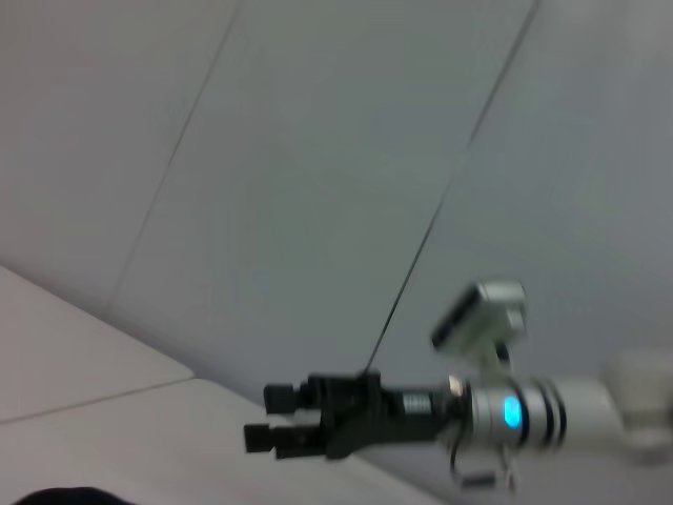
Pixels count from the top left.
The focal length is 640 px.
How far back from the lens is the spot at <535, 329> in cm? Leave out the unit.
74.6
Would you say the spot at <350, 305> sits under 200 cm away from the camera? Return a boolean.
True
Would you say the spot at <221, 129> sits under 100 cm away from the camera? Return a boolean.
True
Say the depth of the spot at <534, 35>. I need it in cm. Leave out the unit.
75.0
